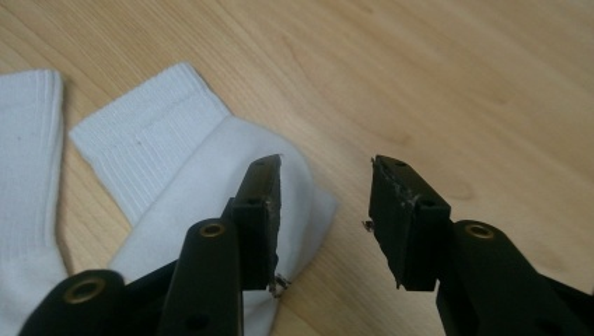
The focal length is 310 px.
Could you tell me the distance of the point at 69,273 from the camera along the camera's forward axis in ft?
0.439

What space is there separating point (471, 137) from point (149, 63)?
0.189 metres

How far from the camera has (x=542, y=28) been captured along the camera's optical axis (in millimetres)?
205

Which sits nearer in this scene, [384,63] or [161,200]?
[161,200]

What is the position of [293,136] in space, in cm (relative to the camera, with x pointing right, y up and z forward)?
(-0.2, 1.7, 16.4)

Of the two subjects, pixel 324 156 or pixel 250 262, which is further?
pixel 324 156

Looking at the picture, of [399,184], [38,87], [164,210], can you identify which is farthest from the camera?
[38,87]

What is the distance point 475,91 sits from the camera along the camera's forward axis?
18.2 centimetres

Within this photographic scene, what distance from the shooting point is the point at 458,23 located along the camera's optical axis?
7.95 inches

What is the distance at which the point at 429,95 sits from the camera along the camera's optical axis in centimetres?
17.9

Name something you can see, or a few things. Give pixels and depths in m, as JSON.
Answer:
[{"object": "flat sock", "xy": [27, 182], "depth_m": 0.144}, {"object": "folded sock", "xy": [174, 153], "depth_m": 0.157}]

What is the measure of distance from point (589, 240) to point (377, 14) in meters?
0.174

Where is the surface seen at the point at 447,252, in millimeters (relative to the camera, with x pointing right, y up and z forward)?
(34, -19, 68)

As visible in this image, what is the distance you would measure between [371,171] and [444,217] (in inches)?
3.49

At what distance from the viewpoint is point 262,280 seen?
0.248ft

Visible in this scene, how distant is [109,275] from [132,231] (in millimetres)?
88

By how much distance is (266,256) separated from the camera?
7.5 centimetres

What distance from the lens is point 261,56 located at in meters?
0.183
